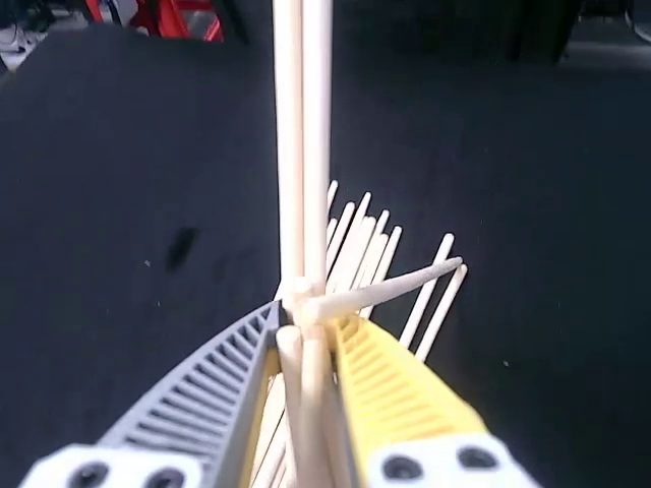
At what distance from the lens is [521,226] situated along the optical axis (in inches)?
11.84

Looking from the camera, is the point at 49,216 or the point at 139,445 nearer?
the point at 139,445

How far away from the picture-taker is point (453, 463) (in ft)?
0.241

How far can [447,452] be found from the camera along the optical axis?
0.075 meters

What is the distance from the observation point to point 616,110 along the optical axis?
34.1 cm

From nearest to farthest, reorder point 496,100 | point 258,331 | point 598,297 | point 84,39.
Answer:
point 258,331 < point 598,297 < point 496,100 < point 84,39

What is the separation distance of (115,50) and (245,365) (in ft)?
1.597

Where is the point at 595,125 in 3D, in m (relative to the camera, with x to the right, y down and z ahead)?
(0.204, -0.082, 0.336)

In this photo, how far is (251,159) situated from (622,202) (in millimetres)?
270

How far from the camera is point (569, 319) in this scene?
0.871 feet

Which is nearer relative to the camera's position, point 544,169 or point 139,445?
point 139,445

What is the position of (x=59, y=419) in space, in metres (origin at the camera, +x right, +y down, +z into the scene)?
(-0.161, 0.114, 0.293)

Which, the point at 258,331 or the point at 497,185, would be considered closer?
the point at 258,331

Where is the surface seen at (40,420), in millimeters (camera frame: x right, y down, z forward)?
(-174, 116, 295)

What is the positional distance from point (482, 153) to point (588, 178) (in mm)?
70

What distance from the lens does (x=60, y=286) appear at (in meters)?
0.347

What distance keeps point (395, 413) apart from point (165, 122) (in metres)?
0.393

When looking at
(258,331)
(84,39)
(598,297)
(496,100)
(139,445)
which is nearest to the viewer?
(139,445)

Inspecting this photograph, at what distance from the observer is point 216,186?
1.238 ft

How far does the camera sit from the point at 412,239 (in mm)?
311

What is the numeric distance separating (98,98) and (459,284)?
1.247ft

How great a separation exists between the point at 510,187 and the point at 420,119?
0.090 meters

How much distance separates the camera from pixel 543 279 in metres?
0.280
